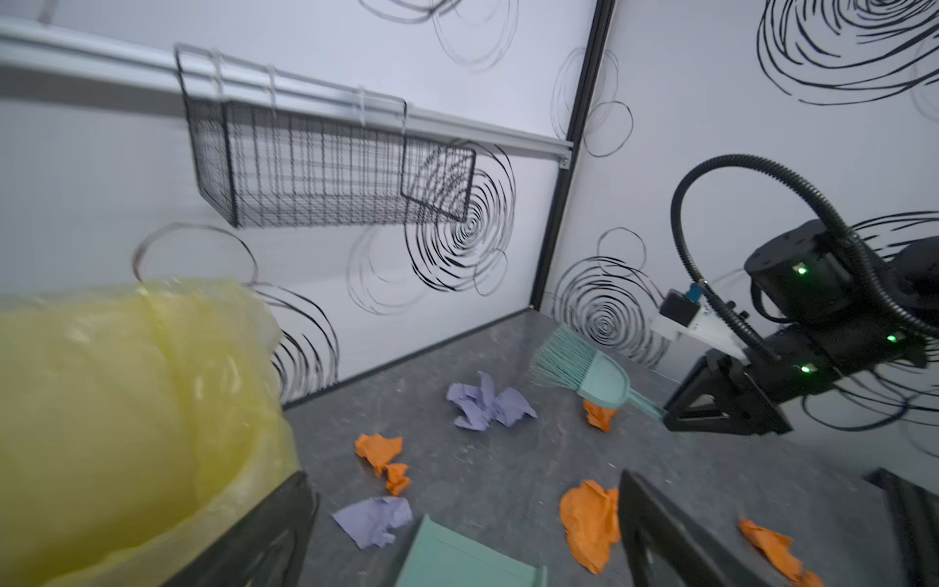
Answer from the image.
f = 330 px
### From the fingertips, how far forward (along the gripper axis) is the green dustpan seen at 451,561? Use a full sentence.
Only counting the approach direction, the green dustpan seen at 451,561 is forward of the fingertip plane by 13.9 cm.

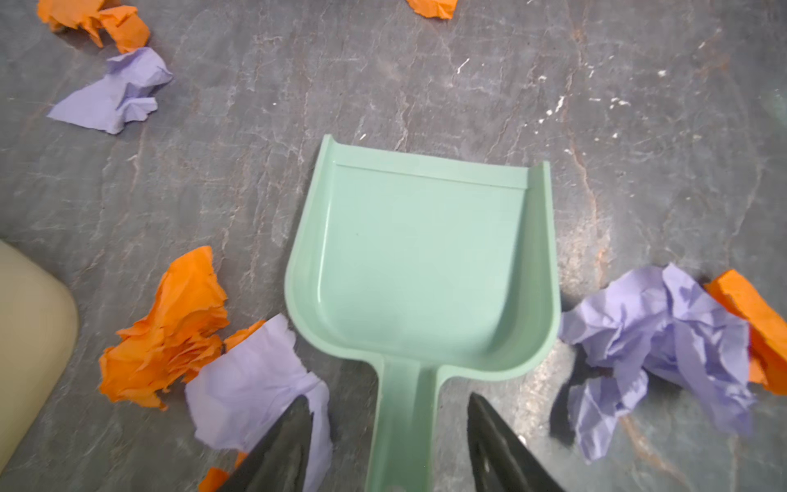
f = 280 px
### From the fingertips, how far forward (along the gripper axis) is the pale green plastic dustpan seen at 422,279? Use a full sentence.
Only counting the approach direction, the pale green plastic dustpan seen at 422,279 is forward of the fingertip plane by 8.0 cm.

